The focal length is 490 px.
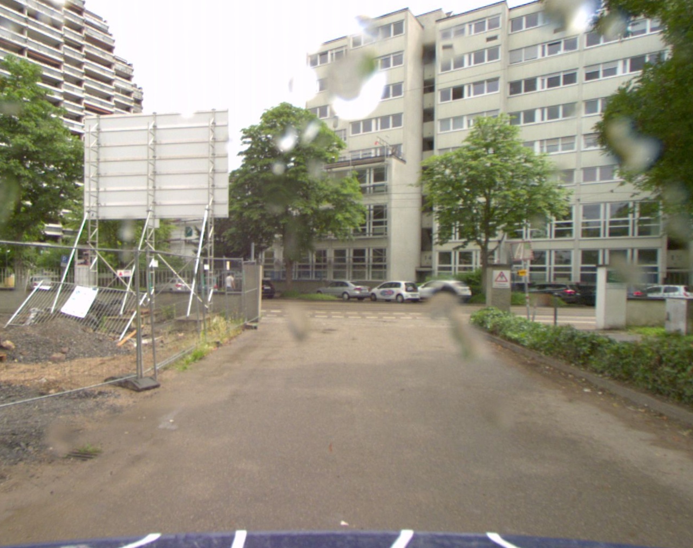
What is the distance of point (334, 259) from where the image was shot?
45352 mm

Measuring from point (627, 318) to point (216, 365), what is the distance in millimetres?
12252

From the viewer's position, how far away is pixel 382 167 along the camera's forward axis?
4361 centimetres

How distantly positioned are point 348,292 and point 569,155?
23.8m

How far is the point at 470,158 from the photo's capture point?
1324 inches

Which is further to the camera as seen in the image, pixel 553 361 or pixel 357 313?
pixel 357 313

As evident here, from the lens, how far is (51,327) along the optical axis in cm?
1031

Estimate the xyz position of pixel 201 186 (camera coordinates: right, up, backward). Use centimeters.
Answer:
(-475, 283, -1527)

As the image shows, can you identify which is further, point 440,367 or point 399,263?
point 399,263

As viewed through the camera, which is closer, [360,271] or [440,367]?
[440,367]

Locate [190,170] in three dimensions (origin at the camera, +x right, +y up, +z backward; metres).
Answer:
(-5.11, 3.35, -15.25)

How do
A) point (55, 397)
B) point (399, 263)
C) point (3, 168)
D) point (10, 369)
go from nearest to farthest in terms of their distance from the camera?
1. point (55, 397)
2. point (10, 369)
3. point (3, 168)
4. point (399, 263)

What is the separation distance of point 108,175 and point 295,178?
18.9m

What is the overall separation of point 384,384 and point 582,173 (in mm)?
42957

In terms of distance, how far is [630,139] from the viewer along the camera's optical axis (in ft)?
20.9

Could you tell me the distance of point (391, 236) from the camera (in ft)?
141

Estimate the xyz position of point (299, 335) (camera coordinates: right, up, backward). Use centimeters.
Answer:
(-142, -172, -1369)

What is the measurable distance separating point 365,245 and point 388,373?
35.6 metres

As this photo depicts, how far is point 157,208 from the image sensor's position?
1523 cm

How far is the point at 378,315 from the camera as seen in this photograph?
22.9 metres

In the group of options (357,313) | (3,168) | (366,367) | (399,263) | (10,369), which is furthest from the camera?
(399,263)

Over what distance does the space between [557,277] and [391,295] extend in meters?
22.3

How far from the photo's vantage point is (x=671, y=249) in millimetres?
47407
